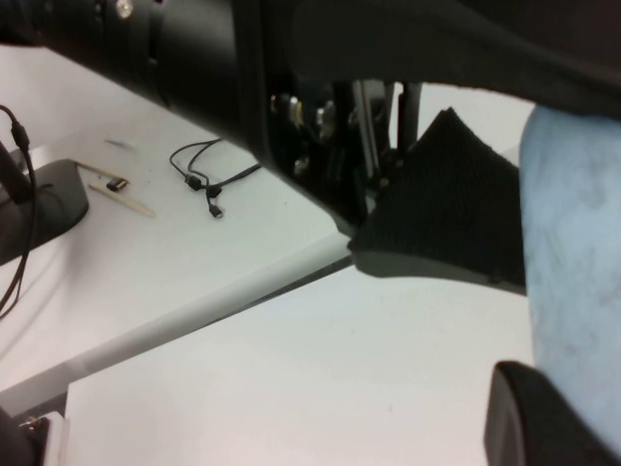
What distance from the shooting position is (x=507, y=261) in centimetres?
15.0

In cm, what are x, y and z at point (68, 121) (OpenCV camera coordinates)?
(-35.6, -16.5, 91.0)

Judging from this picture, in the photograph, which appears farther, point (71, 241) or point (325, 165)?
point (71, 241)

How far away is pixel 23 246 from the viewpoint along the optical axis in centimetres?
67.0

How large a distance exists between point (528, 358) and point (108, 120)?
73.4 centimetres

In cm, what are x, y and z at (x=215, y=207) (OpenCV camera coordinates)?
(-9.9, -2.6, 64.0)

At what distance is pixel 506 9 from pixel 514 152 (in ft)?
1.76

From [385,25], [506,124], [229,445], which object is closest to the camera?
[385,25]

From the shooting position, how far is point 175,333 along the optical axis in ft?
1.79

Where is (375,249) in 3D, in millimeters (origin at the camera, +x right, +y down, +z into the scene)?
(17, 4, 160)

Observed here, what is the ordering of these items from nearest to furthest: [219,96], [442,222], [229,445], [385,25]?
[385,25]
[219,96]
[442,222]
[229,445]

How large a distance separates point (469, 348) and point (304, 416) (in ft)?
0.41

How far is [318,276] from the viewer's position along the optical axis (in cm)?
57.5

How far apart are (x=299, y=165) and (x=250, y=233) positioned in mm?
446

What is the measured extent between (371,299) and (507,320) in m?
0.11

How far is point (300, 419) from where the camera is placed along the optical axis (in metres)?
0.42

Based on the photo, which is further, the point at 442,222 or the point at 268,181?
the point at 268,181

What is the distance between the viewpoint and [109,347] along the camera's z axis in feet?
1.74

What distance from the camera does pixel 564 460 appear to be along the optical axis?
81 mm

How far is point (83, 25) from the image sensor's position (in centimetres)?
16.1

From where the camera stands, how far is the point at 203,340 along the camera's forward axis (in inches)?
20.12

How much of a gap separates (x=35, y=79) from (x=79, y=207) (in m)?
0.28

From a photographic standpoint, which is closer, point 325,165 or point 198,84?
point 198,84
